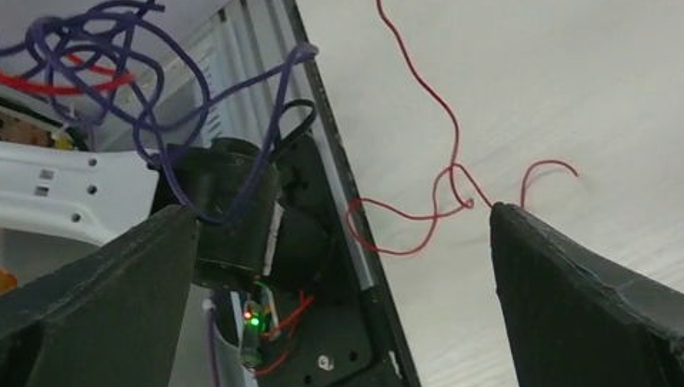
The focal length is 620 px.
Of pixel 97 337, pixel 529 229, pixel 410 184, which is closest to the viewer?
pixel 97 337

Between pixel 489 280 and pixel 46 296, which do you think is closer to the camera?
pixel 46 296

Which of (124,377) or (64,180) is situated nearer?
(124,377)

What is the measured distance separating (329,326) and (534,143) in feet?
0.617

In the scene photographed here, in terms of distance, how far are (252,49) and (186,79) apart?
93 mm

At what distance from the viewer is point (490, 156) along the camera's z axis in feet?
1.363

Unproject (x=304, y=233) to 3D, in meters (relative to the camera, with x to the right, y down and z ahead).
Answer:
(-0.026, 0.027, 0.432)

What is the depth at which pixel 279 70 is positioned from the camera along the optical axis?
548mm

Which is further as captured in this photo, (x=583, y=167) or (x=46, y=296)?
(x=583, y=167)

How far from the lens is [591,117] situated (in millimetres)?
382

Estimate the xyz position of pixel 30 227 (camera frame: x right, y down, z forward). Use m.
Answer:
(-0.185, 0.020, 0.368)

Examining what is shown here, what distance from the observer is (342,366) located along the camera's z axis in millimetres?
425

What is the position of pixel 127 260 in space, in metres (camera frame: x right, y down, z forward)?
(-0.037, 0.011, 0.107)

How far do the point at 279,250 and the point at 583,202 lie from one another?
0.194 m

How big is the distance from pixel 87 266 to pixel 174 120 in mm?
553

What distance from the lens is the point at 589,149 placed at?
37.8 centimetres

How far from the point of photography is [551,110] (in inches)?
15.71

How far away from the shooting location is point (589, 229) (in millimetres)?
365

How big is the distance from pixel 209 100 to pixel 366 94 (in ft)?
0.554

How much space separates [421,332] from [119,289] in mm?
327

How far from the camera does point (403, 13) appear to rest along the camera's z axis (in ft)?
1.636

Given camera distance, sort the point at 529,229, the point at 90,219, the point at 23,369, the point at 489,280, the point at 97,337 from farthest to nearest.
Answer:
the point at 489,280 → the point at 90,219 → the point at 529,229 → the point at 97,337 → the point at 23,369

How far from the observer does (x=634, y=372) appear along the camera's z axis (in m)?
0.077
